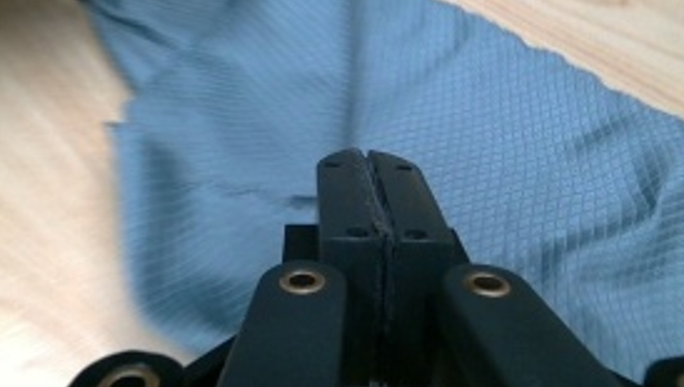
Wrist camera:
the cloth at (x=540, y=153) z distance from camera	6.6 inches
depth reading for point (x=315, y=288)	2.8 inches
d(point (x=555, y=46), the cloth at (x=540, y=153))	1.9 inches
